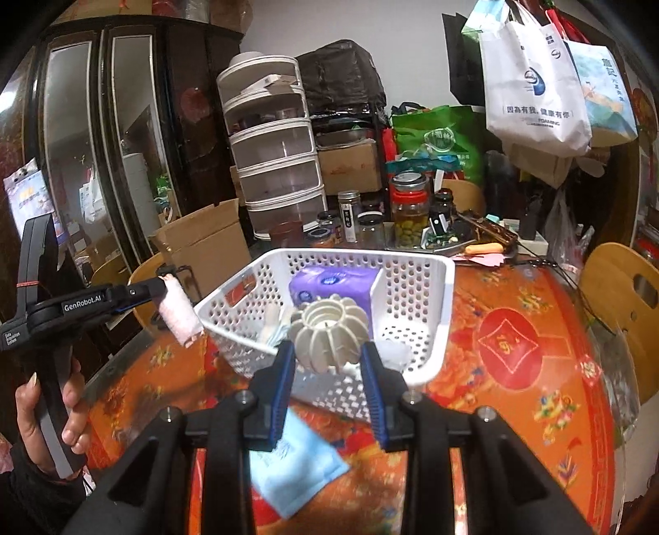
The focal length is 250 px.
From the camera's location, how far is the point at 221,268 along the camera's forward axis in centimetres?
61.8

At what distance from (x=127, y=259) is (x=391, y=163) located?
3.761 ft

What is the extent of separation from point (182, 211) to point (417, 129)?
3.510 ft

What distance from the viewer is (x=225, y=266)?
2.054 ft

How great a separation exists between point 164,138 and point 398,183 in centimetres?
94.2

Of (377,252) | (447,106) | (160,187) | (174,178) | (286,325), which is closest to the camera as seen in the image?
(286,325)

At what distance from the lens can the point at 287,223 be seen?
2.062 feet

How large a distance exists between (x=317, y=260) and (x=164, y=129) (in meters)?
0.955

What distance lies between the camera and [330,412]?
0.935 feet

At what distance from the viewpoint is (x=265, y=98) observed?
0.503 metres

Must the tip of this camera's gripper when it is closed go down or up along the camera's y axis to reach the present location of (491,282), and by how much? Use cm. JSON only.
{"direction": "up", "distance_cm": 3.8}

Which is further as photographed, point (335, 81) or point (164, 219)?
point (164, 219)

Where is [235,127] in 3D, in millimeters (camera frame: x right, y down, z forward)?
(-270, -460, 610)

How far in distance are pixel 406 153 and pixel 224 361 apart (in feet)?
3.175

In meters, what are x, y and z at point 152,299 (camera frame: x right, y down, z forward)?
(-0.170, 0.016, 0.205)

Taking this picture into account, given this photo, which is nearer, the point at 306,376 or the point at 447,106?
the point at 306,376

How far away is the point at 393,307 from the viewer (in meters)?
0.383

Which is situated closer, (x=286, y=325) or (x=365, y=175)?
(x=286, y=325)

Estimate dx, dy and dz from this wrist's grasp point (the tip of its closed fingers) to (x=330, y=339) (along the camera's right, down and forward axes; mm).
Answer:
(1, -7, 1)

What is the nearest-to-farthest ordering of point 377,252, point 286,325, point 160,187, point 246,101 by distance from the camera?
point 286,325 → point 377,252 → point 246,101 → point 160,187

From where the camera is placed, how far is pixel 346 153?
3.026 ft

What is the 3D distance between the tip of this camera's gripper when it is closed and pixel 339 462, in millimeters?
166

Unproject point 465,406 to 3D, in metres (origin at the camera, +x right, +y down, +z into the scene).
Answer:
(0.167, 0.149, 0.246)

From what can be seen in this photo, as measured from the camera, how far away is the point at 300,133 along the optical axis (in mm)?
586

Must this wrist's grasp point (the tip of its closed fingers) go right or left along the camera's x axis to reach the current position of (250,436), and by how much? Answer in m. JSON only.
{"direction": "left", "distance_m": 0.023}

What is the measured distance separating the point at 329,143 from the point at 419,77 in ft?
2.201

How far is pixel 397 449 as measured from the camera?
2.49 inches
